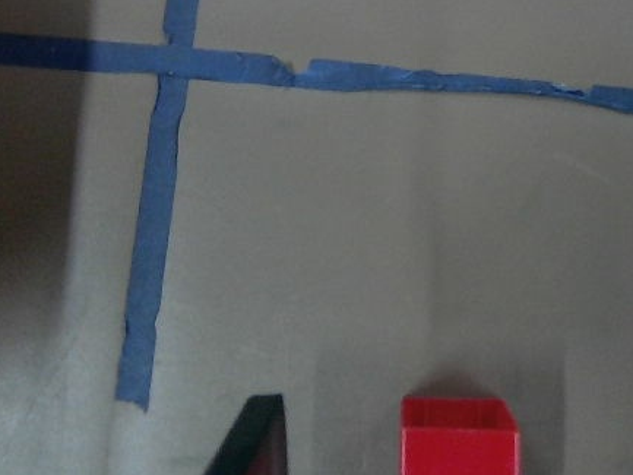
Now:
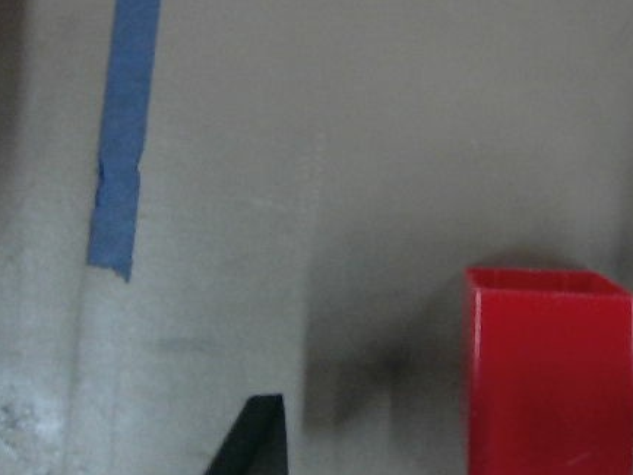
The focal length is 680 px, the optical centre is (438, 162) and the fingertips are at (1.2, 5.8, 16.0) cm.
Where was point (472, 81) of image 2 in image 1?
[406, 253]
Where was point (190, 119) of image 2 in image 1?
[195, 287]
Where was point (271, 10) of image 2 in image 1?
[255, 205]
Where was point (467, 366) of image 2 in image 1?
out of view
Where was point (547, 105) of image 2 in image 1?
[463, 270]
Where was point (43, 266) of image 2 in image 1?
[81, 402]
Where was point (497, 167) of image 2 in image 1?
[426, 317]
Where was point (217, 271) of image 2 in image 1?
[214, 403]
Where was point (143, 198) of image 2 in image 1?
[159, 347]
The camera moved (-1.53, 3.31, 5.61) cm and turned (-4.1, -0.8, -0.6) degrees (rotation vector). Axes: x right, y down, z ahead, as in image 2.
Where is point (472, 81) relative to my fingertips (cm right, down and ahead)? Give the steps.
In image 1: (406, 253)
Lens distortion: small
Without the rotation = (406, 253) rotated by (4.1, 0.8, 0.6) degrees = (415, 204)
Disparity in y = 204 − 81 = 123 px
Pixels from centre = 204 − 162 = 42 px
Depth = (focal length × move down − pixels from centre × move ahead) / disparity = (680 × 3.31 − 42 × 5.61) / 123 = (2250.8 − 235.62) / 123 = 2015.18 / 123 = 16.4 cm
Right of the camera = (x − centre x) × depth / focal length = (472 − 438) × 16.4 / 680 = 0.8 cm
Down from the camera = (y − centre y) × depth / focal length = (81 − 162) × 16.4 / 680 = -2.0 cm
From the fingertips = (right, down, depth) − fingertips = (0.8, -2.0, 16.4) − (1.2, 5.8, 16.0) = (-0.4, -7.8, 0.4) cm
Is that point where the fingertips would close? no
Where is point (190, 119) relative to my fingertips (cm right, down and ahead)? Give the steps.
In image 1: (195, 287)
Lens distortion: small
Without the rotation = (195, 287) rotated by (4.1, 0.8, 0.6) degrees = (207, 234)
Disparity in y = 234 − 119 = 115 px
Pixels from centre = 234 − 162 = 72 px
Depth = (focal length × move down − pixels from centre × move ahead) / disparity = (680 × 3.31 − 72 × 5.61) / 115 = (2250.8 − 403.92) / 115 = 1846.88 / 115 = 16.1 cm
Right of the camera = (x − centre x) × depth / focal length = (190 − 438) × 16.1 / 680 = -5.9 cm
Down from the camera = (y − centre y) × depth / focal length = (119 − 162) × 16.1 / 680 = -1.0 cm
From the fingertips = (right, down, depth) − fingertips = (-5.9, -1.0, 16.1) − (1.2, 5.8, 16.0) = (-7.1, -6.8, 0.1) cm
Is that point where the fingertips would close? no
